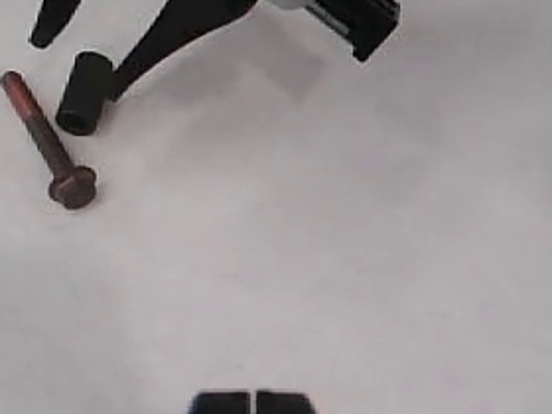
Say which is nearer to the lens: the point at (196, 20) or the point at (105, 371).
the point at (196, 20)
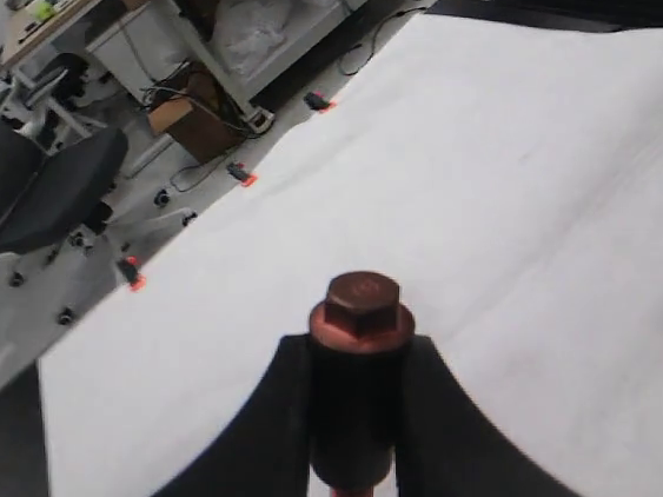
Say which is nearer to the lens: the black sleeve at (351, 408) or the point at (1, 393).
the black sleeve at (351, 408)
